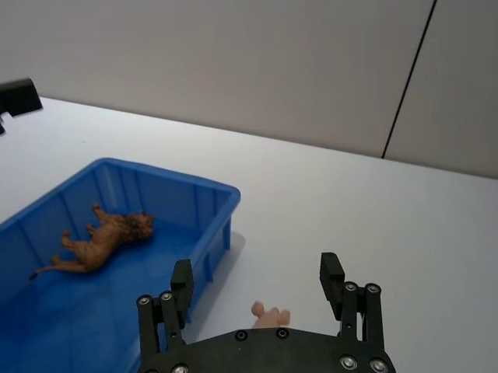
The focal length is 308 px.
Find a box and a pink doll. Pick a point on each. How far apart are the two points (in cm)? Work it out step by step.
Box: pixel (167, 173), depth ≈ 33.7 cm
Pink doll: pixel (270, 315), depth ≈ 23.6 cm
Difference across the image ≈ 15.5 cm
Depth difference = 33.7 - 23.6 = 10.1 cm
Distance = √(difference across the image² + depth difference²) = √(15.5² + 10.1²) = 18.5 cm
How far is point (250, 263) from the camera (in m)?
0.333
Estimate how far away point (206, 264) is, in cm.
28.5
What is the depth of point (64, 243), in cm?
30.5
